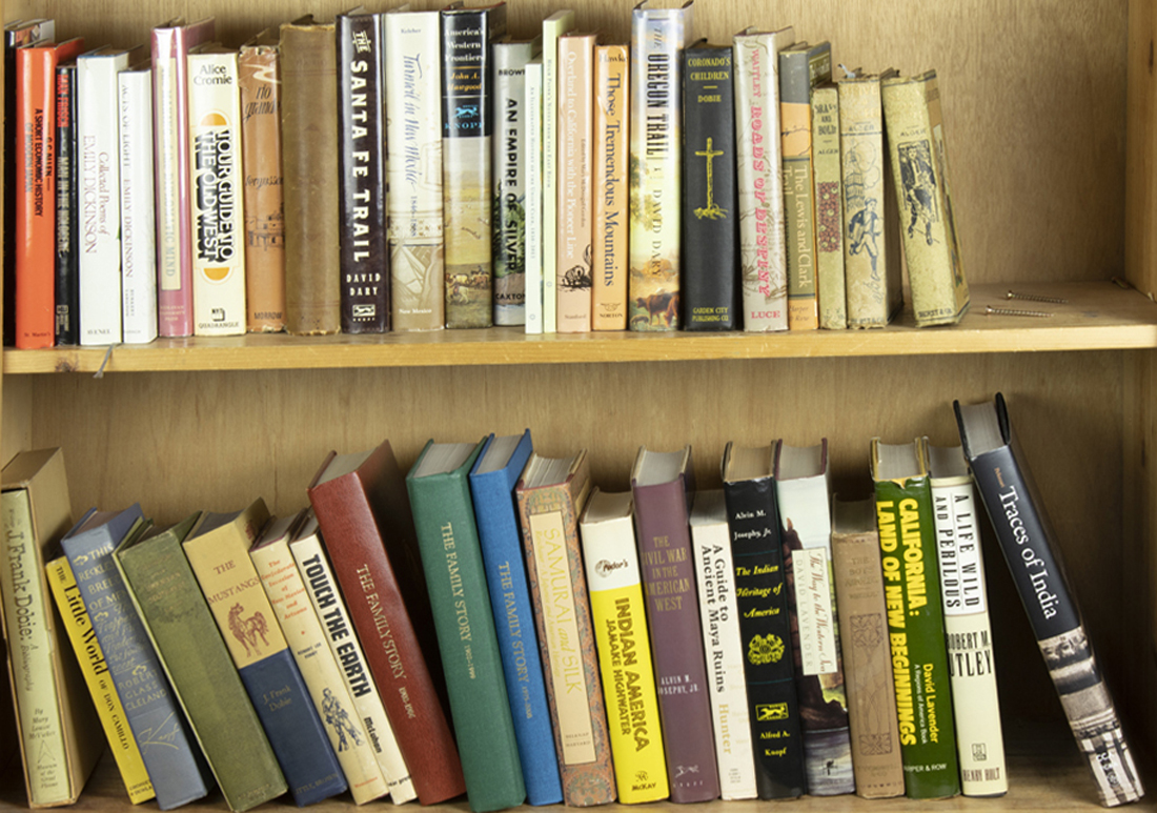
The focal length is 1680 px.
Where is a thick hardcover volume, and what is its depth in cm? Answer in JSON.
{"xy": [515, 613], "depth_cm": 120.4}
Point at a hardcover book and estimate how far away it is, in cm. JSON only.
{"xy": [391, 607], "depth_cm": 121.0}
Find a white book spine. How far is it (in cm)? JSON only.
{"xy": [217, 195], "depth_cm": 120.4}
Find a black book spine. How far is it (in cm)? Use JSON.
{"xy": [765, 636], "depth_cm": 120.5}
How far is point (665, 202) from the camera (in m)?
1.175
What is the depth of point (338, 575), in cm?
120.8
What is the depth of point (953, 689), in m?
1.205
